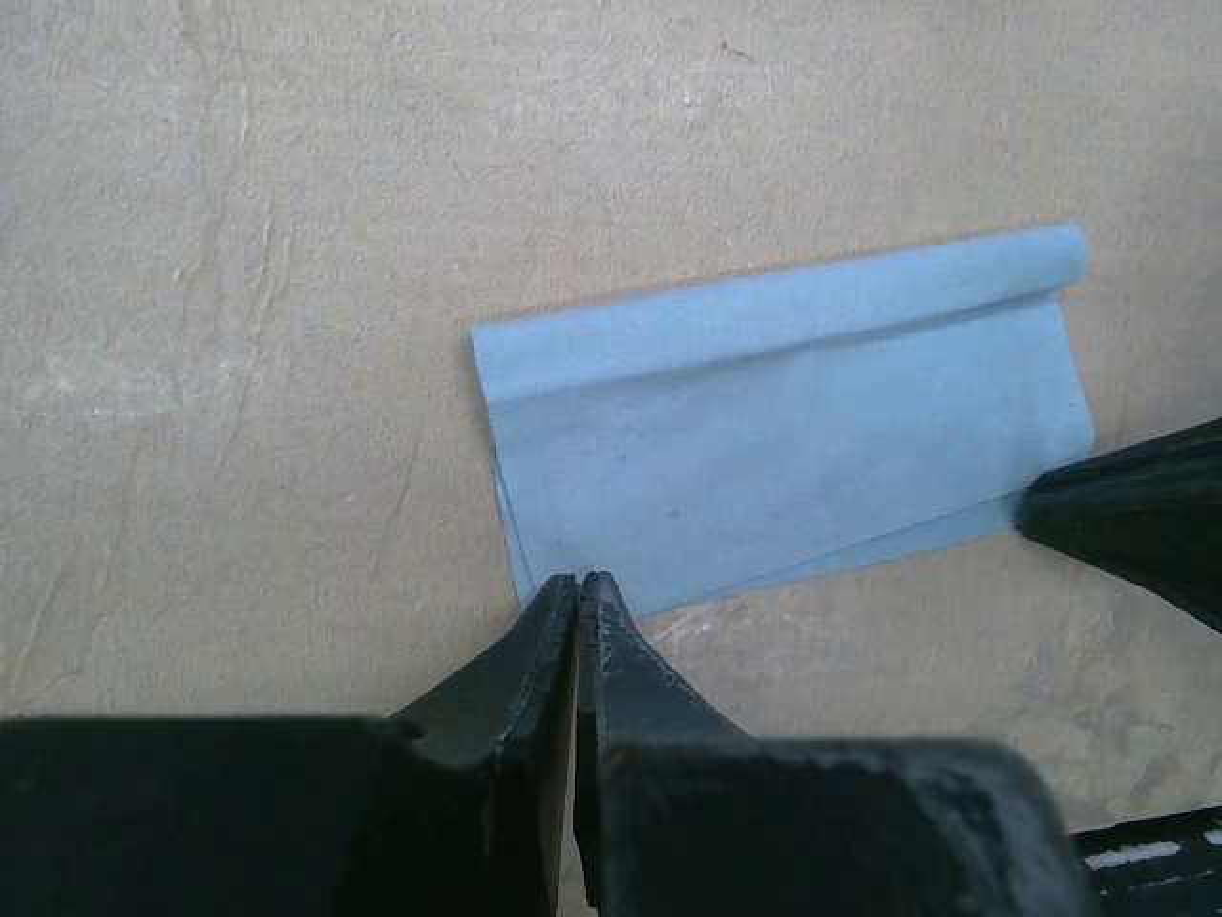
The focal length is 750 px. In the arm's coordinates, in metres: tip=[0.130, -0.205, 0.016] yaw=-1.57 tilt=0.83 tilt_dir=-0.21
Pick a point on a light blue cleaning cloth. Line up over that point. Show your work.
Light blue cleaning cloth: at (715, 440)
Where the gripper would land: (574, 585)
Offset right in the picture: about 0.030 m
Offset up in the picture: about 0.030 m
Picture right, in the arm's axes = (cos(yaw), sin(yaw)) = (cos(-1.57), sin(-1.57)) = (0.001, -1.000)
Picture up, in the arm's axes = (-sin(yaw), cos(yaw)) = (1.000, 0.001)
Move = offset right * picture right + offset up * picture up = 0.030 * (0.001, -1.000) + 0.030 * (1.000, 0.001) = (0.030, -0.030) m
Goal = tip + move = (0.130, -0.205) + (0.030, -0.030) = (0.160, -0.235) m
Distance to move = sqrt(0.030^2 + (-0.030)^2) = 0.042 m
Already lined up (within 0.02 m)? 0.042 >= 0.02, so no
